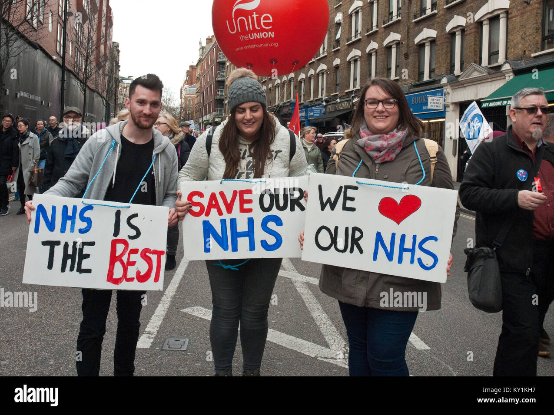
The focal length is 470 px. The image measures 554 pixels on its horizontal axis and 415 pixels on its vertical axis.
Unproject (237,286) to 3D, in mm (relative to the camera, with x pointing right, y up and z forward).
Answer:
(-249, -498, 2970)

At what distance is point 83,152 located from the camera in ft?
9.43

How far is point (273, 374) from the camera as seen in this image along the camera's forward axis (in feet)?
11.3

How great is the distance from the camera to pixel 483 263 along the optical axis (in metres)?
2.89

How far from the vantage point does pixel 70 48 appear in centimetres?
3621

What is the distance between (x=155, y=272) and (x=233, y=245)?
50 centimetres

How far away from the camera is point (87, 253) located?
109 inches

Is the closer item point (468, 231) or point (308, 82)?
point (468, 231)

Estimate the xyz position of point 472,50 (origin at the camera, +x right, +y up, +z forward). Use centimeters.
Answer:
(827, 667, 2003)

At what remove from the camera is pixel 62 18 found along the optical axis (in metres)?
30.7

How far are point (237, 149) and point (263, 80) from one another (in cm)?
3938

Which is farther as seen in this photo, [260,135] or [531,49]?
[531,49]

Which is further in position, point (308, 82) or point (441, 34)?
point (308, 82)

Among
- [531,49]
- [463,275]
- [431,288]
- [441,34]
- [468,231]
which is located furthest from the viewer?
[441,34]

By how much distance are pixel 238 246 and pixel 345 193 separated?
77cm

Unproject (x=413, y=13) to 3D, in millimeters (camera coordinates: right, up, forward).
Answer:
(6874, 9830, 23920)

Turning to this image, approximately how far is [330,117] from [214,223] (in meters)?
30.2

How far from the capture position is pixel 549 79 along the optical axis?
15.5m

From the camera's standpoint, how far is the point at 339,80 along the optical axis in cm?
3242

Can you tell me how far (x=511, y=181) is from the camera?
9.77ft

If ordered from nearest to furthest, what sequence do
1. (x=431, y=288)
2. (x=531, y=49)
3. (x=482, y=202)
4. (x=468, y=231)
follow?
(x=431, y=288) → (x=482, y=202) → (x=468, y=231) → (x=531, y=49)

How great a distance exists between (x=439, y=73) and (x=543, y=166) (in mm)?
21141

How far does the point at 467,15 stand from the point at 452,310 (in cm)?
1869
